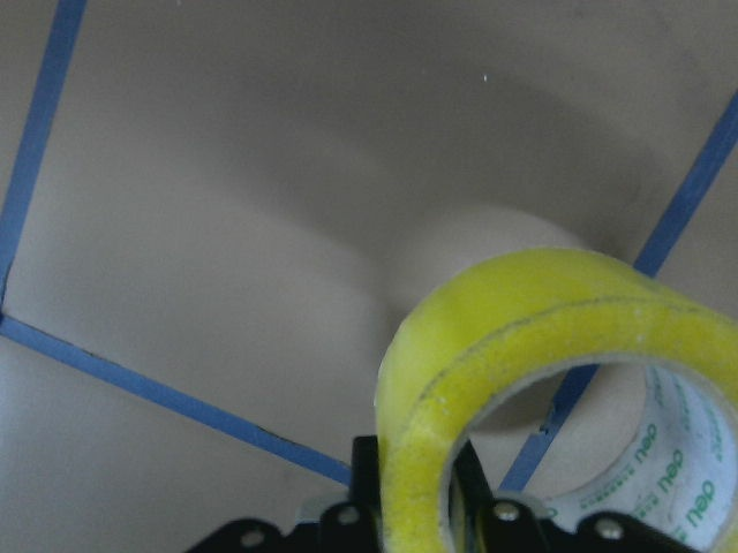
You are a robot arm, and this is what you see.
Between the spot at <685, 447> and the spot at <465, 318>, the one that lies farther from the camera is the spot at <685, 447>.
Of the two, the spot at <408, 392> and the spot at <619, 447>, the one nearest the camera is the spot at <408, 392>.
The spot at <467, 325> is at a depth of 13 cm.
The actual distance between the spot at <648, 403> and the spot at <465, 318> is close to 11 cm.
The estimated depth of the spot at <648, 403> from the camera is 20 cm.
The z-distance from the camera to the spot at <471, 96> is 20 cm.
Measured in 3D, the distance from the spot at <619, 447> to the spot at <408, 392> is 14 cm.
